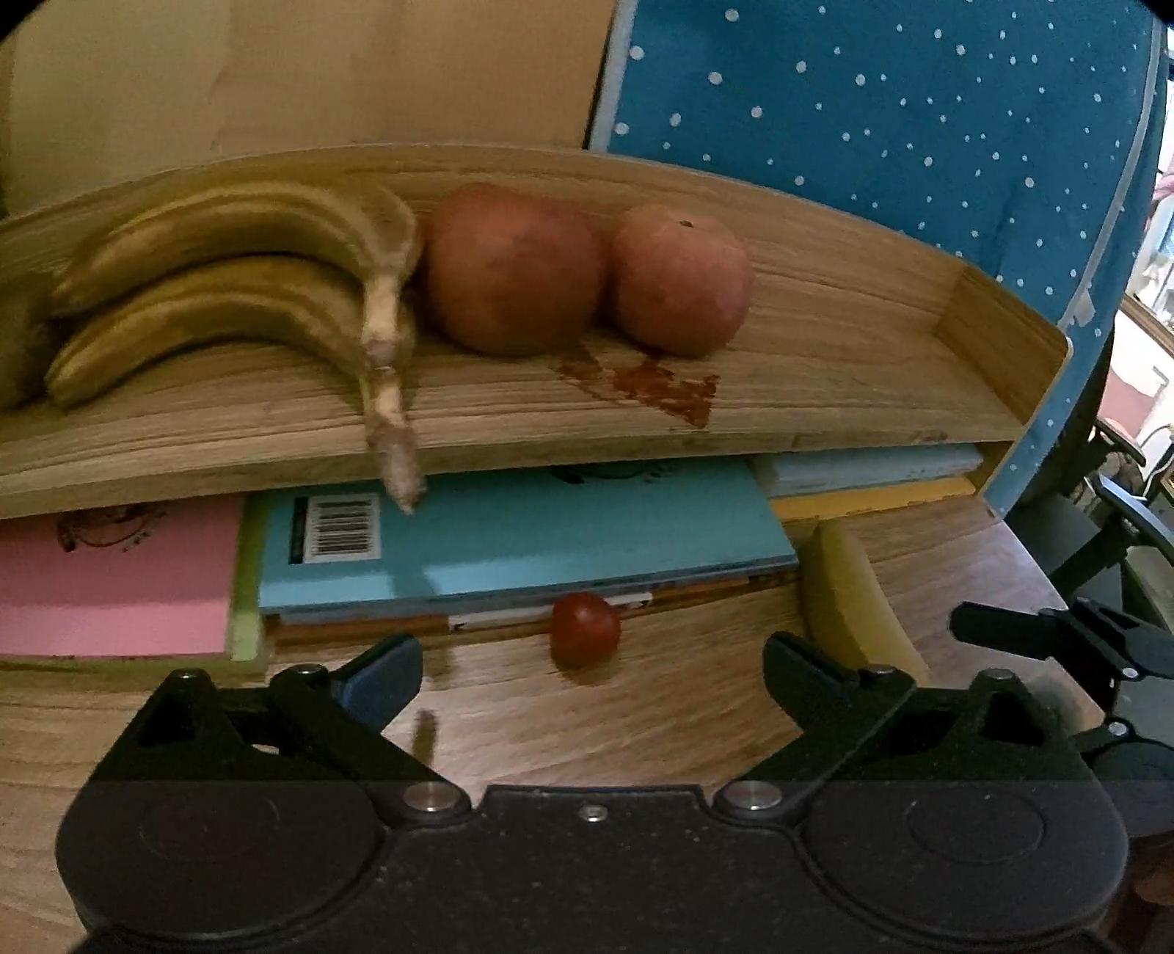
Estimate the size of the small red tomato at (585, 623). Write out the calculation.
Physical size ≈ 2.5 cm
Endpoints: (585, 593), (585, 665)
Apparent size = 665 - 593 = 72 px
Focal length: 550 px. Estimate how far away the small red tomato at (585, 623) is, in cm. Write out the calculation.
Depth = focal length · physical size / apparent size = 550 · 2.5 / 72 = 19.1 cm
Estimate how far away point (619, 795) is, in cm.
6.1
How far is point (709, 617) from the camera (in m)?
0.217
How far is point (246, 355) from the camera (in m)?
0.166
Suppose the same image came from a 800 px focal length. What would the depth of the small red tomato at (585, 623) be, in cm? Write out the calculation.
Depth = focal length · physical size / apparent size = 800 · 2.5 / 72 = 27.8 cm
